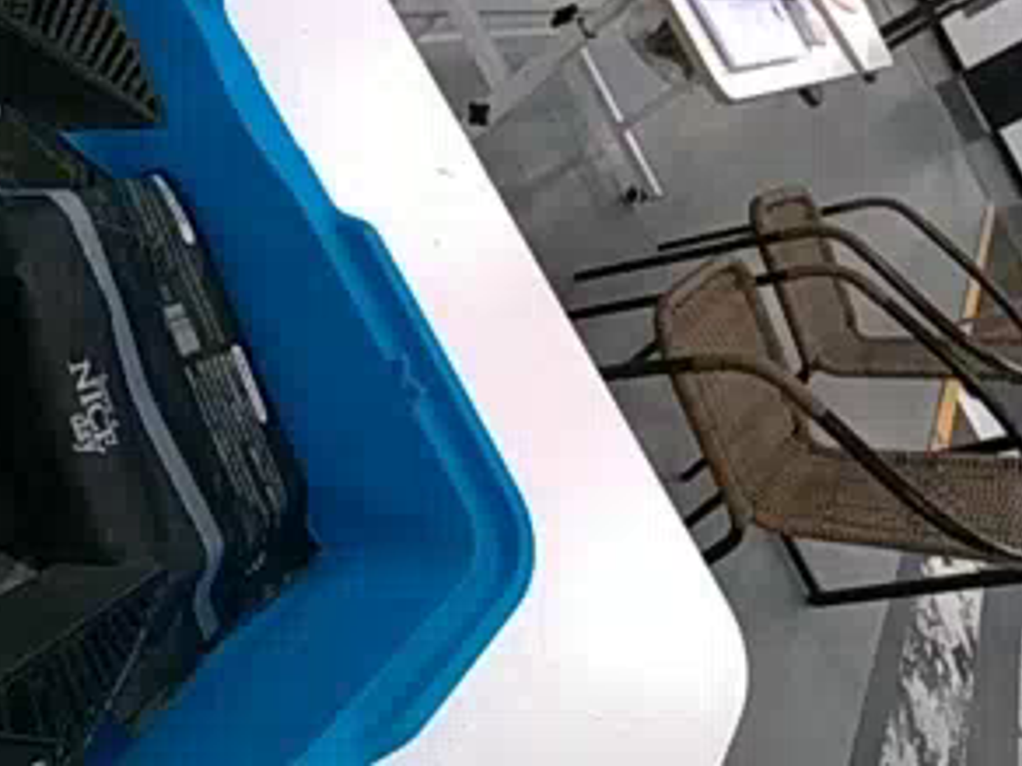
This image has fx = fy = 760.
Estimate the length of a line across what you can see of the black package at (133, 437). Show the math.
Actual size ≈ 12.6 cm
Edge pixels: (15, 194), (224, 625)
Size in the image = √((224 − 15)² + (625 − 194)²) = 479 px
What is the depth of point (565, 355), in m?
0.406
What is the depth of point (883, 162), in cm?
460.1
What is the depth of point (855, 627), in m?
2.165
